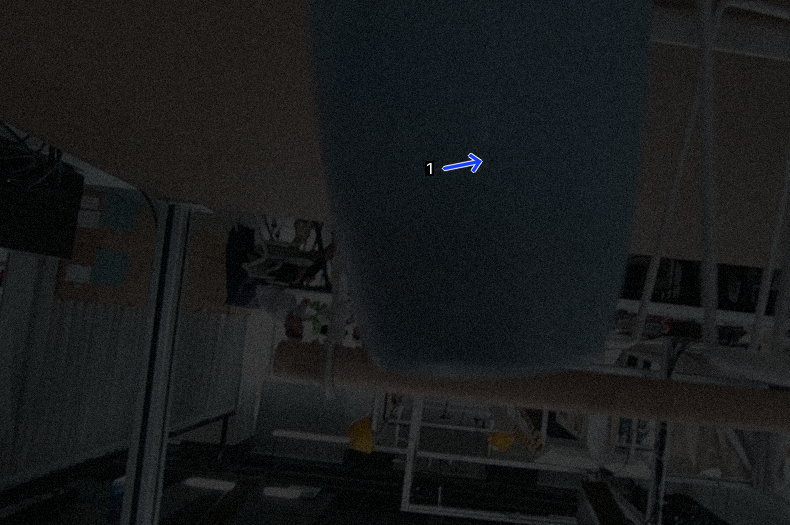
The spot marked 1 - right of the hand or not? Yes
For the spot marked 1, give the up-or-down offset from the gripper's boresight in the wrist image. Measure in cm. Up: 9.7 centimeters
